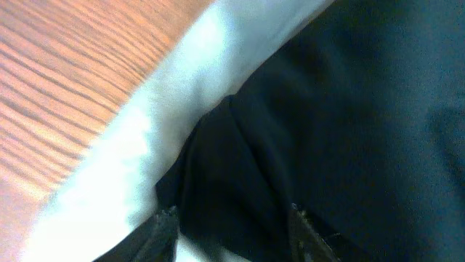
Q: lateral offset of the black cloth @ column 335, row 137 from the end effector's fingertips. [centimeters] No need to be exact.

6 centimeters to the right

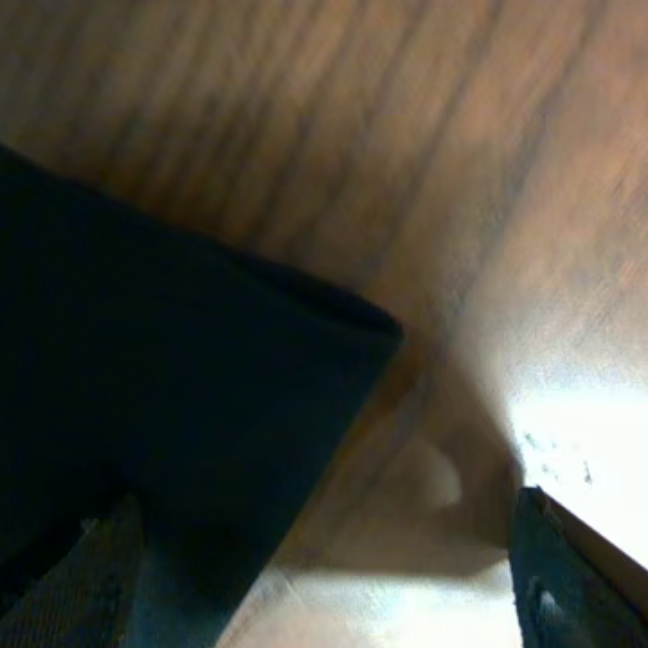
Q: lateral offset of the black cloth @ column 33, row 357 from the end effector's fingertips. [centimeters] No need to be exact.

5 centimeters to the left

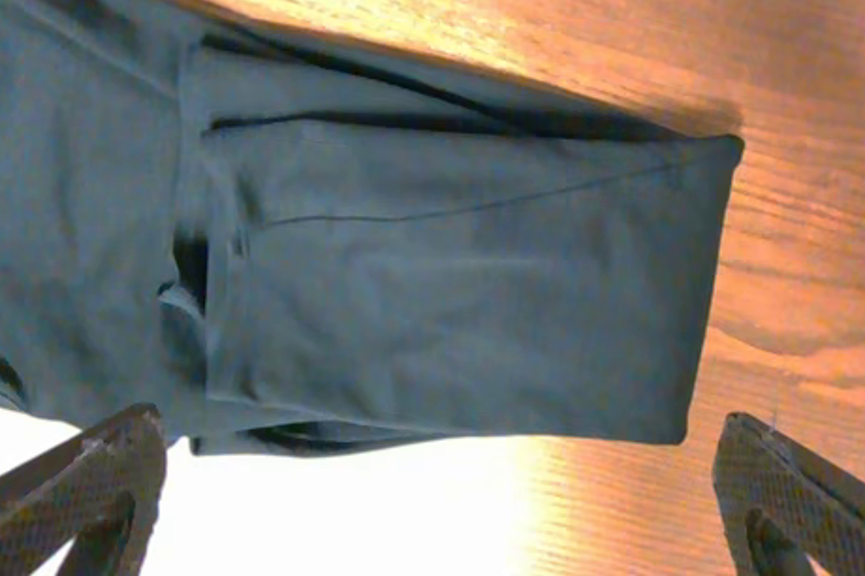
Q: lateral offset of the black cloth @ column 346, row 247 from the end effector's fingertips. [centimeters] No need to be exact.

4 centimeters to the left

